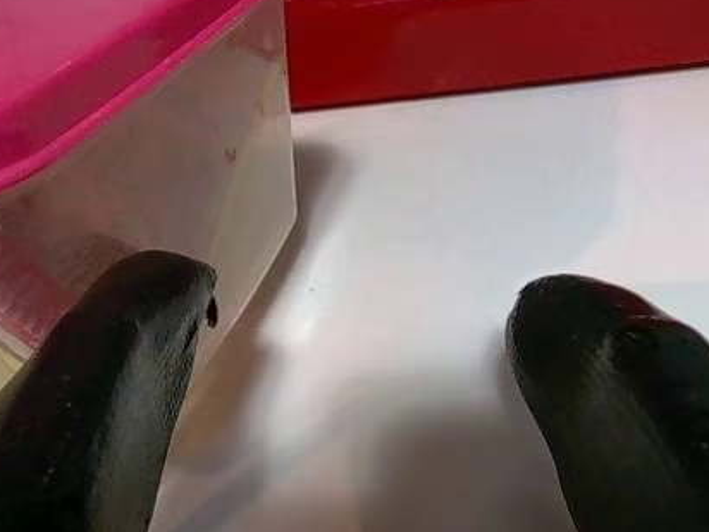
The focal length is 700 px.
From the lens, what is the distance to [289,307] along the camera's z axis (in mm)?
157

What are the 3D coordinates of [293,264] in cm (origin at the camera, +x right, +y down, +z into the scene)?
(-1.6, -0.1, 17.0)

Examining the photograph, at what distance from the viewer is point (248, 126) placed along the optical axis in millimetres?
140

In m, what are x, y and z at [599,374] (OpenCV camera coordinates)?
(0.027, 0.012, 0.081)

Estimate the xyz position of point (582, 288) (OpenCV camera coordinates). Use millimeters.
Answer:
(30, 3, 95)

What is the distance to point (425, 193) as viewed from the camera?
18.7 centimetres

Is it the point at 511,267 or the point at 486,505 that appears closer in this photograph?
the point at 486,505

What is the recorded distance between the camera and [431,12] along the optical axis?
8.43 inches

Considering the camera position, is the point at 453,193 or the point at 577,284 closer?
the point at 577,284

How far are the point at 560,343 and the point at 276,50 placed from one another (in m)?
0.087

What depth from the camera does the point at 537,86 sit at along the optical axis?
226 mm

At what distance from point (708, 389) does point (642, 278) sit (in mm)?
80

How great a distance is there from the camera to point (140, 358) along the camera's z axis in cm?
7.7

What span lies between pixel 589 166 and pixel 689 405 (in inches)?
4.93

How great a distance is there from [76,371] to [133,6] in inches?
2.32

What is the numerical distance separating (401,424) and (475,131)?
0.371ft

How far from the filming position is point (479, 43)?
0.217 m

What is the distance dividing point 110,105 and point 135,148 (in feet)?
0.044

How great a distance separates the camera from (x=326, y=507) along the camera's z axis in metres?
0.115

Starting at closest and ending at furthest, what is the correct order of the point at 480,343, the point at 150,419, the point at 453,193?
the point at 150,419
the point at 480,343
the point at 453,193

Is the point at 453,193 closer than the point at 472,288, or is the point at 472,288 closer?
the point at 472,288

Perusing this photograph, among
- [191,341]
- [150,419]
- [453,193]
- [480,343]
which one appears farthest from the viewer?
[453,193]

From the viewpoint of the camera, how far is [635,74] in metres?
0.220
